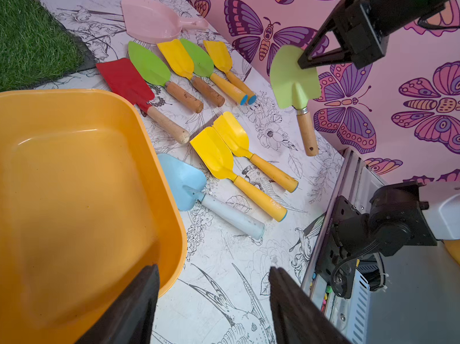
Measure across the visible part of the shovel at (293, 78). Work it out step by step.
Real span ≈ 15.9 cm
Edge pixels: (282, 46), (315, 137)
Span in pixels = √((315 − 282)² + (137 − 46)²) = 97 px
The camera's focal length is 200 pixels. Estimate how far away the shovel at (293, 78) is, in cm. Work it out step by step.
Distance = focal length × real span / span in pixels = 200 × 15.9 / 97 = 32.8 cm
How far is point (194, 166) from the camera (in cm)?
32.1
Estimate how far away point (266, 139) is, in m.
0.447
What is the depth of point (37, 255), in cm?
19.9
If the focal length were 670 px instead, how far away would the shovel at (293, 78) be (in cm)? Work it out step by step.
Distance = focal length × real span / span in pixels = 670 × 15.9 / 97 = 109.8 cm
